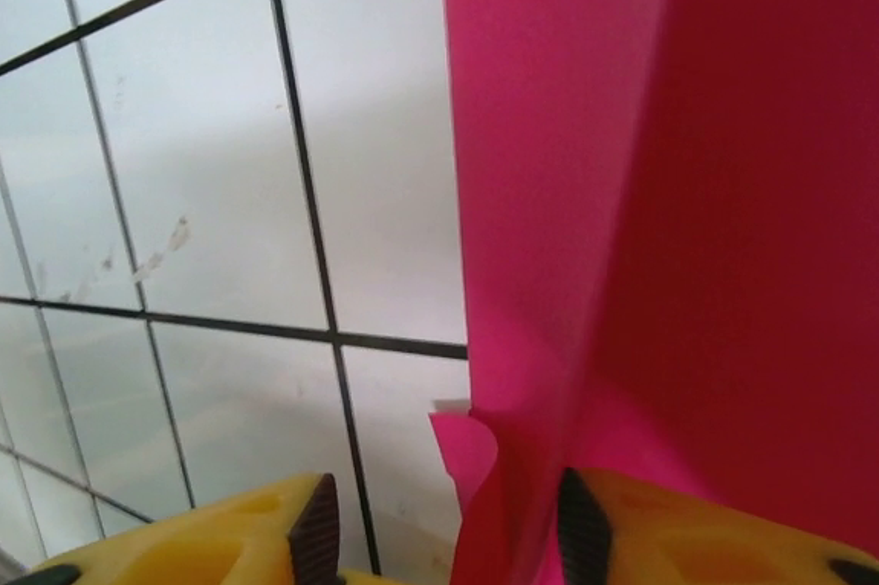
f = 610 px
What forward advance puts the fingertips level with the paper located at (681, 211)? Round it.
around 1 inch
Which way must you shift to be aligned with the paper located at (681, 211): left or right?
right
